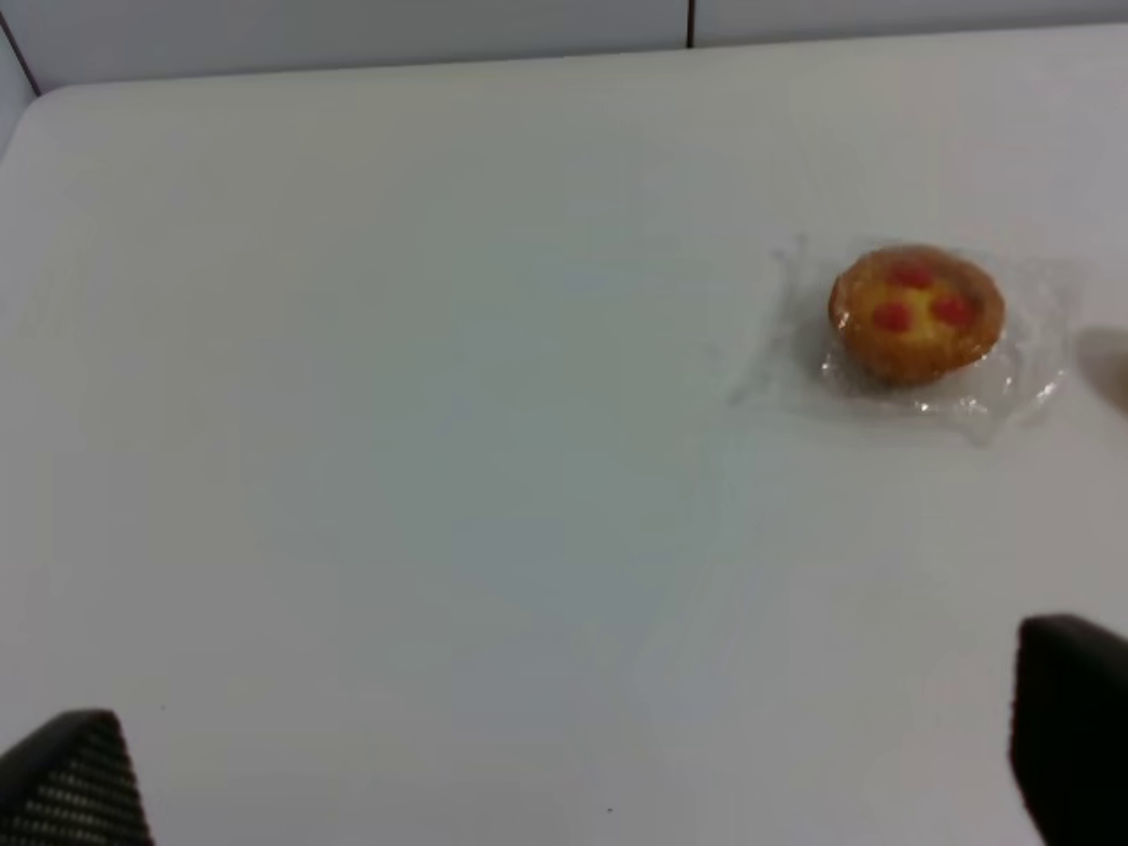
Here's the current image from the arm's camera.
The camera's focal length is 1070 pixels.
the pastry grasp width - 7.5 centimeters.
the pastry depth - 47.6 centimeters.
